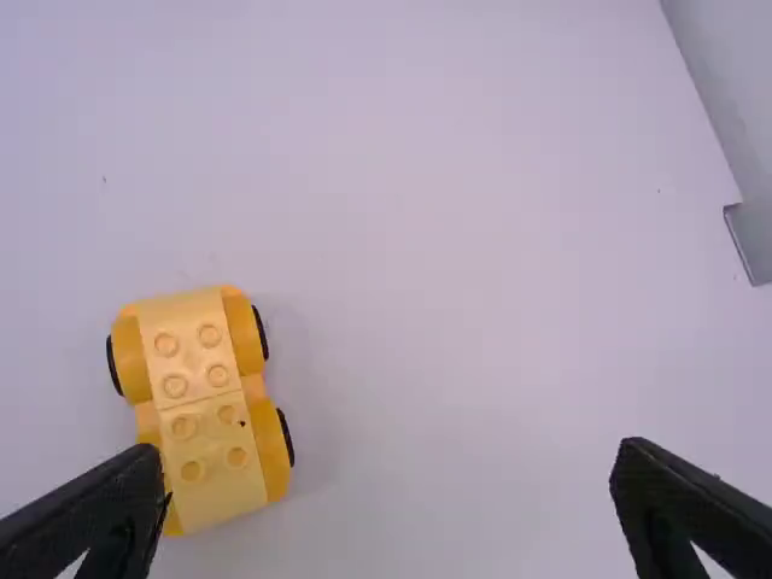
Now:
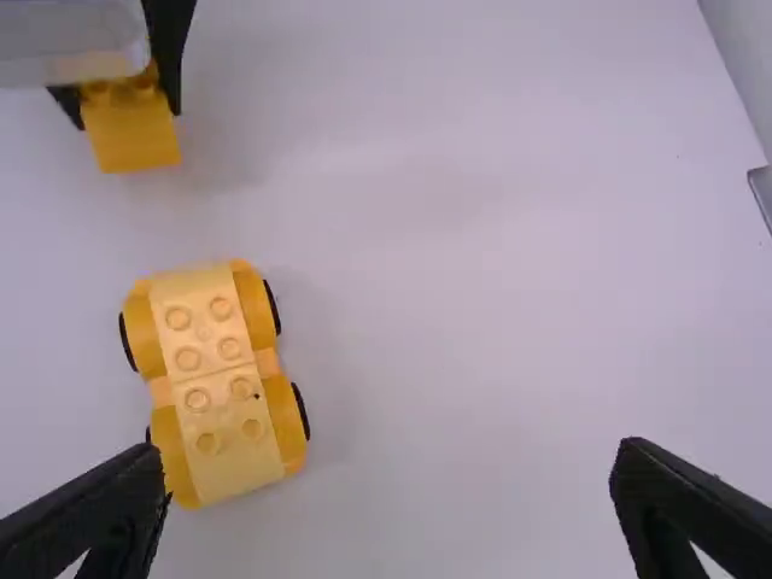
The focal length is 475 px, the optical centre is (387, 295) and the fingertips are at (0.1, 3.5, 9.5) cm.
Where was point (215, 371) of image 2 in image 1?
[202, 398]
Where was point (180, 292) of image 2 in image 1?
[169, 318]
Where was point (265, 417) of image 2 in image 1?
[251, 445]
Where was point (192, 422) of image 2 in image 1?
[177, 450]
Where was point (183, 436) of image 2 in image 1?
[168, 463]
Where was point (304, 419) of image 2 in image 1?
[289, 445]
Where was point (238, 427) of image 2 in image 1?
[223, 456]
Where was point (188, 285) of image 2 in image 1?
[178, 311]
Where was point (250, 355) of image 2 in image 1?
[237, 382]
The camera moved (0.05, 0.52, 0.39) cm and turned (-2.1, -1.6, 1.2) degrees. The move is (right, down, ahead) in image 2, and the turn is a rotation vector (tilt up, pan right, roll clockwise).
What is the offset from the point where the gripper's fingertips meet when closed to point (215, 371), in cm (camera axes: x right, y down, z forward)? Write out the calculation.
In image 1: (202, 398)
Lens distortion: small
Corrected for the turn = (202, 398) rotated by (2.1, 1.6, -1.2) degrees = (220, 383)
Parallax in y = 383 - 371 = 12 px
Pixels from centre = 383 - 295 = 88 px
Depth = (focal length × move down - pixels from centre × move ahead) / parallax = (475 × 0.52 - 88 × 0.39) / 12 = (247 - 34.32) / 12 = 212.68 / 12 = 17.7 cm
Right of the camera = (x - centre x) × depth / focal length = (215 - 387) × 17.7 / 475 = -6.4 cm
Down from the camera = (y - centre y) × depth / focal length = (371 - 295) × 17.7 / 475 = 2.8 cm
Offset = (right, down, depth) - fingertips = (-6.4, 2.8, 17.7) - (0.1, 3.5, 9.5) = (-6.5, -0.7, 8.2) cm
Between the fingers? no
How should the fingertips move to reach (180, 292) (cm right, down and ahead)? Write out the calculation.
In image 1: (169, 318)
Lens distortion: small
Corrected for the turn = (169, 318) rotated by (2.1, 1.6, -1.2) degrees = (185, 305)
Parallax in y = 305 - 292 = 13 px
Pixels from centre = 305 - 295 = 10 px
Depth = (focal length × move down - pixels from centre × move ahead) / parallax = (475 × 0.52 - 10 × 0.39) / 13 = (247 - 3.9) / 13 = 243.1 / 13 = 18.7 cm
Right of the camera = (x - centre x) × depth / focal length = (180 - 387) × 18.7 / 475 = -8.1 cm
Down from the camera = (y - centre y) × depth / focal length = (292 - 295) × 18.7 / 475 = -0.1 cm
Offset = (right, down, depth) - fingertips = (-8.1, -0.1, 18.7) - (0.1, 3.5, 9.5) = (-8.2, -3.6, 9.2) cm
Between the fingers? no
